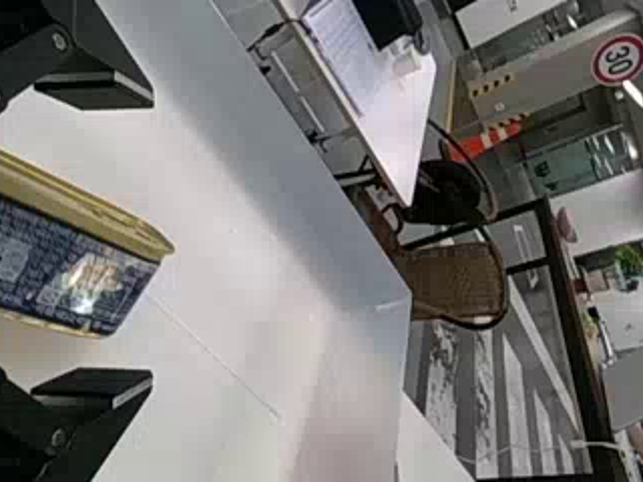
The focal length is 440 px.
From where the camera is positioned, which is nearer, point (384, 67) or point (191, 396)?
point (191, 396)

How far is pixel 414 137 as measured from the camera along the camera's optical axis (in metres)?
1.296

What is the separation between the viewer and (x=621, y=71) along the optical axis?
12.918 ft

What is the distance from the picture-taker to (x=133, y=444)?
9.23 inches

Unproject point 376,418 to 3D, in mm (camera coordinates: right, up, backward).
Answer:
(42, -135, -327)

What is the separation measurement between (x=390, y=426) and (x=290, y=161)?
216 mm

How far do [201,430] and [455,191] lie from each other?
57.02 inches

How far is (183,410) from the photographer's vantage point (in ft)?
0.861

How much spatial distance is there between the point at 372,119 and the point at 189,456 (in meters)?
0.921

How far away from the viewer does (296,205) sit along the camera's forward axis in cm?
36.7

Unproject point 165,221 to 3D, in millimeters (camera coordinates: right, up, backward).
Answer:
(-101, 12, -290)

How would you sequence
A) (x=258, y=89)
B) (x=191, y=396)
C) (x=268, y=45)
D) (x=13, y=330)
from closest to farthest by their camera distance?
(x=13, y=330) → (x=191, y=396) → (x=258, y=89) → (x=268, y=45)

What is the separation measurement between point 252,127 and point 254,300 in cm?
13.0

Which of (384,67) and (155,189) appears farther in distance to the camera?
(384,67)

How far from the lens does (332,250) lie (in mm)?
387

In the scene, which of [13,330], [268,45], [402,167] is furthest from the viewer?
[402,167]

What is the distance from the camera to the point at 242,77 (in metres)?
0.309

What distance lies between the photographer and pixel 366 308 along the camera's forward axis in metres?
0.407

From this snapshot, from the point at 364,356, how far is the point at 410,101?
3.834 feet

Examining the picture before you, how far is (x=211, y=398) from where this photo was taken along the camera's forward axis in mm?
280

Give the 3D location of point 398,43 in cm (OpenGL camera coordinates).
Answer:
(24.8, 63.4, -137.0)

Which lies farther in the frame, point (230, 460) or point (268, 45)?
point (268, 45)

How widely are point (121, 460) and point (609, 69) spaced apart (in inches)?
197.10
